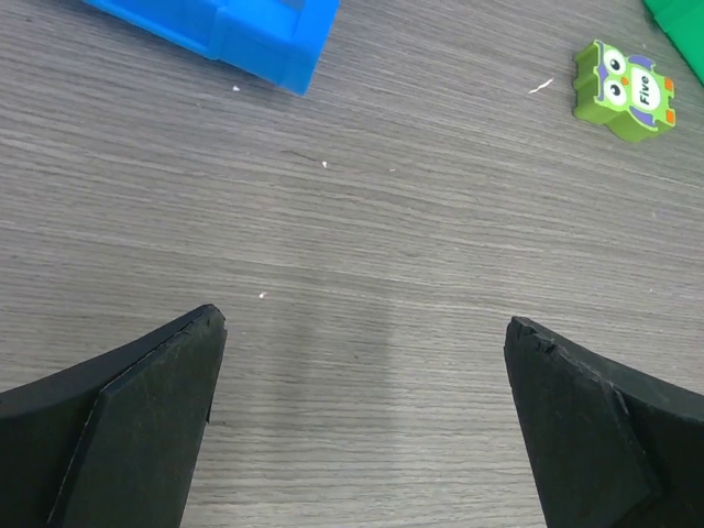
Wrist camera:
Prompt: Next, the distance between the green owl-shaped toy seen at (625, 90) and the spot at (394, 367).
Response: Approximately 23.3 cm

Prompt: How much farther off is the green owl-shaped toy seen at (625, 90) than the spot at (24, 55)?
Response: Approximately 8.7 cm

Prompt: Which object, the spot at (521, 290) or the spot at (294, 482), has more distance to the camera?
Response: The spot at (521, 290)

Prompt: closest to cam between the spot at (625, 24) and the spot at (510, 274)?
Response: The spot at (510, 274)

